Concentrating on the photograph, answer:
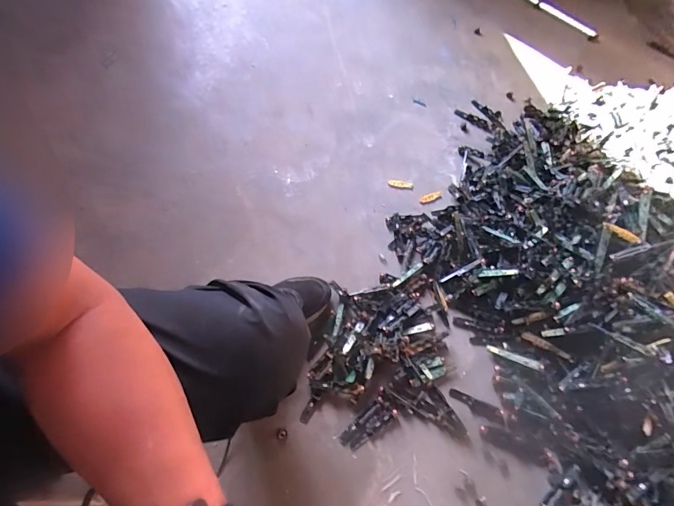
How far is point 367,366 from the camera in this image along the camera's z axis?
0.708 meters

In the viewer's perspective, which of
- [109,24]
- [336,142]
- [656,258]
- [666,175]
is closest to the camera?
[656,258]

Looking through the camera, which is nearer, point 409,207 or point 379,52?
point 409,207

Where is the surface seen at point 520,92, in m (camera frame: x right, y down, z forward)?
(0.500, -0.437, 1.017)

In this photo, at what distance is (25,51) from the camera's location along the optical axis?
3.728ft

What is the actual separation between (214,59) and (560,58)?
3.351ft

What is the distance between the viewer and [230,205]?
872 millimetres

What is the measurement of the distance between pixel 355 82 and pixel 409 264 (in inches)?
21.51

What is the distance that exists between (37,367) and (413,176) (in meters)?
0.830

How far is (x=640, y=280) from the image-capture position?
0.676 meters

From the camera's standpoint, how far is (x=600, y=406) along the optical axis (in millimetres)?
697

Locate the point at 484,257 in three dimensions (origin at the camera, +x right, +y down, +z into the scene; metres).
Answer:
(0.324, 0.010, 0.821)

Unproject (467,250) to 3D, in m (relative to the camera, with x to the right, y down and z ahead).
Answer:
(0.289, -0.006, 0.825)

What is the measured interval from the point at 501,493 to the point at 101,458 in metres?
0.691

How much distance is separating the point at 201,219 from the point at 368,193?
0.393 m

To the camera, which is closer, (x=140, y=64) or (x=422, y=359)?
(x=422, y=359)

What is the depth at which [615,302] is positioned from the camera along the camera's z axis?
2.239 feet

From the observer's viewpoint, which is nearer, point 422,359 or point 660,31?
point 422,359

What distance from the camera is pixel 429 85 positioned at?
1031 mm

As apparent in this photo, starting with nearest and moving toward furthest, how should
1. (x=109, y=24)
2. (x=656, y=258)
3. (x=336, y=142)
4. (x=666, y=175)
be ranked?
1. (x=656, y=258)
2. (x=666, y=175)
3. (x=336, y=142)
4. (x=109, y=24)

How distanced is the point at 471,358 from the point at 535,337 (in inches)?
5.25

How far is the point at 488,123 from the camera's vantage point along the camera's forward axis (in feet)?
3.227

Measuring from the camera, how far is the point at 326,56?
1.065 metres
